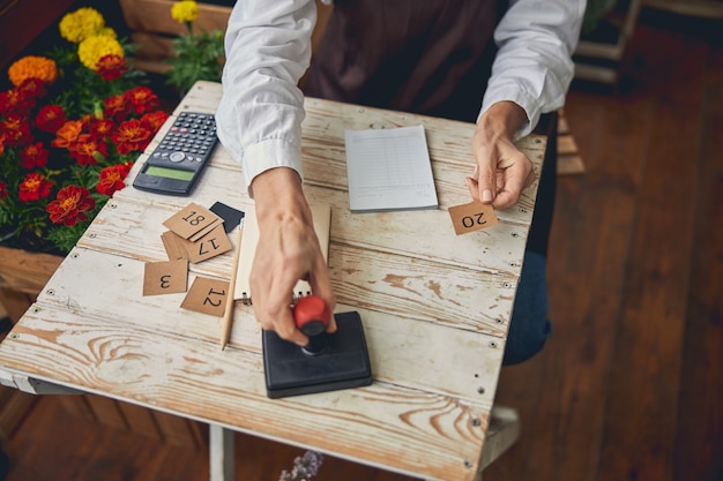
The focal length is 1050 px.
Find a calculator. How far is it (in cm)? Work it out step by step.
Position in the image: (179, 156)
Edges: (153, 192), (211, 114)
Apparent size = √((211 − 153)² + (192 − 114)²) = 97 px
Real size ≈ 12.6 cm
Depth = focal length × real size ÷ apparent size = 1050 × 12.6 ÷ 97 = 136.4 cm
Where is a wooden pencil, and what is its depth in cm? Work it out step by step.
Position in the image: (230, 295)
Edges: (222, 350), (241, 224)
Apparent size = √((241 − 222)² + (350 − 224)²) = 127 px
Real size ≈ 14.4 cm
Depth = focal length × real size ÷ apparent size = 1050 × 14.4 ÷ 127 = 119.1 cm
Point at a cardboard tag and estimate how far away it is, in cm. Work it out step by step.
Position in the image: (191, 220)
Edges: (164, 225), (220, 217)
Apparent size = √((220 − 164)² + (225 − 217)²) = 57 px
Real size ≈ 6.9 cm
Depth = focal length × real size ÷ apparent size = 1050 × 6.9 ÷ 57 = 127.1 cm
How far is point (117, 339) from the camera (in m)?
1.180
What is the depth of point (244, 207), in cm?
131.8
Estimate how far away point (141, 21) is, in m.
1.881
